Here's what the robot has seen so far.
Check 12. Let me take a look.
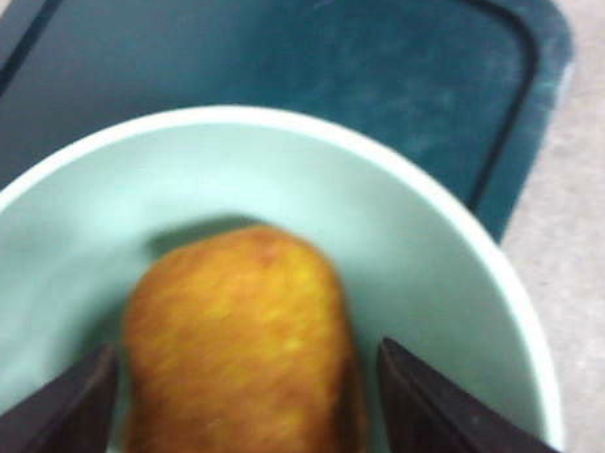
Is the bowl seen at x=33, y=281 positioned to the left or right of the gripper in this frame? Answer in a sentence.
To reach the bowl seen at x=33, y=281, the hand has to go left.
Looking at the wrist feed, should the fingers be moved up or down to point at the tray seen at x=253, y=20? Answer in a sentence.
To aim directly at the tray seen at x=253, y=20, the end effector must shift, in its own camera frame, up.
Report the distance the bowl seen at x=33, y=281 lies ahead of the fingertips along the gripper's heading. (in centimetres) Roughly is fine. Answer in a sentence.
The along-axis distance from the fingertips to the bowl seen at x=33, y=281 works out to 2 centimeters.
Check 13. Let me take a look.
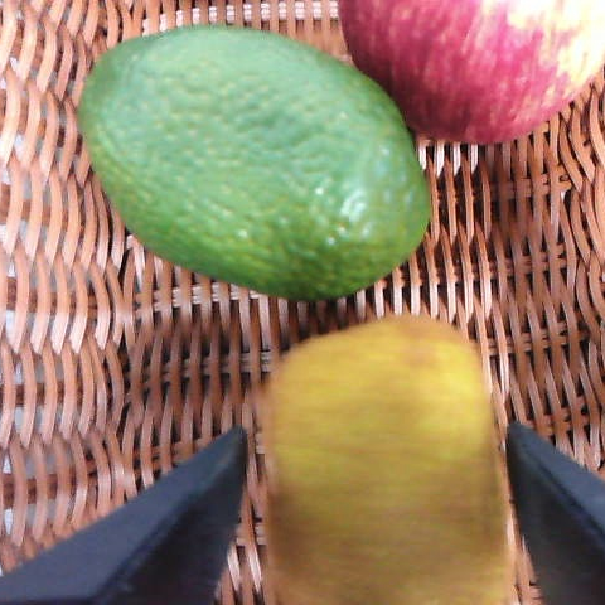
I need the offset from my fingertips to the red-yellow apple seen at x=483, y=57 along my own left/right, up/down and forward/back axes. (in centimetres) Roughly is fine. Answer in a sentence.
In the tool frame, the red-yellow apple seen at x=483, y=57 is offset from the fingertips by 2 centimeters right, 8 centimeters up and 2 centimeters forward.
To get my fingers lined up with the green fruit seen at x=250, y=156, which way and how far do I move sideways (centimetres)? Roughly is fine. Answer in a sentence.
Relative to the jaws, the side-to-side position of the green fruit seen at x=250, y=156 is 3 centimeters left.
